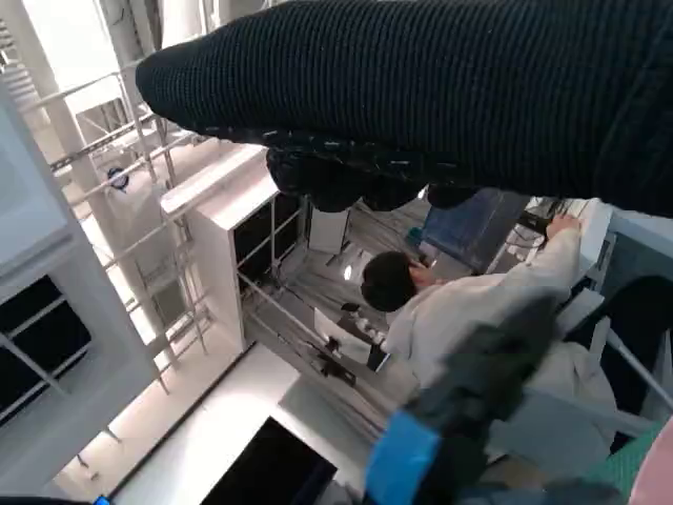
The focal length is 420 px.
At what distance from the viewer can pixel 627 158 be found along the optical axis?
0.190ft

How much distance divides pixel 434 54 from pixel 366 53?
0.011 meters

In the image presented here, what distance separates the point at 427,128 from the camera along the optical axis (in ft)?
0.230

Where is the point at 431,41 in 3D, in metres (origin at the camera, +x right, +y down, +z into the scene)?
(0.015, -0.033, 0.066)

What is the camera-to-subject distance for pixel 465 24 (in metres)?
0.064

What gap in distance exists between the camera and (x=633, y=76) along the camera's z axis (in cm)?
5.4

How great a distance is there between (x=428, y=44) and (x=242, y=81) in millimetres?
35

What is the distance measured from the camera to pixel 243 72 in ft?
0.261

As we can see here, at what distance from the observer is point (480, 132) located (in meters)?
0.067

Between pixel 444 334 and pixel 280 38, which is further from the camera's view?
pixel 444 334

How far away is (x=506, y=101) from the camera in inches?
2.50

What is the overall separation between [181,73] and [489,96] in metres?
0.060

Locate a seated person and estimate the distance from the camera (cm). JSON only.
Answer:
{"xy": [463, 306], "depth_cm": 101.0}

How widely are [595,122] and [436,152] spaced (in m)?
0.023

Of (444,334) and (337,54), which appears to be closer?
(337,54)

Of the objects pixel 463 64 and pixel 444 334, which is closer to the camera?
pixel 463 64

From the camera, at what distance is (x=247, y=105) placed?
0.268 ft

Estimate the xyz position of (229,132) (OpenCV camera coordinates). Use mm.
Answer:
(-22, -25, 89)
